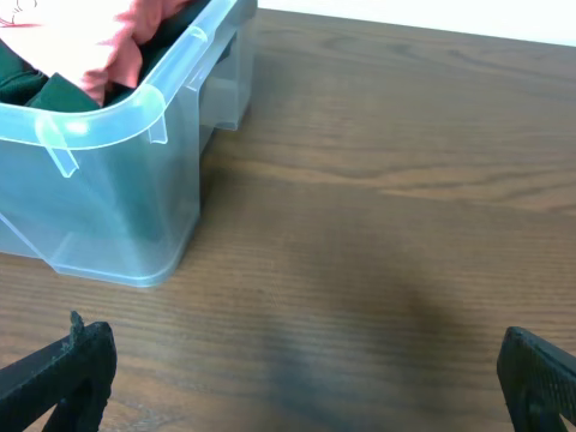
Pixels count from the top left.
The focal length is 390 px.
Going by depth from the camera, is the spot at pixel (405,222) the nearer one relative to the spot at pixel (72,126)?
No.
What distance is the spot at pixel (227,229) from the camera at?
28.3 cm.
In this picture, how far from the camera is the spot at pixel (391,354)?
22.7 cm.
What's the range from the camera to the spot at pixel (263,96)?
39.9 cm.
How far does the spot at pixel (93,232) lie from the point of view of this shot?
20.6 cm.
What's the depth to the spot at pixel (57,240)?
22.0 cm.
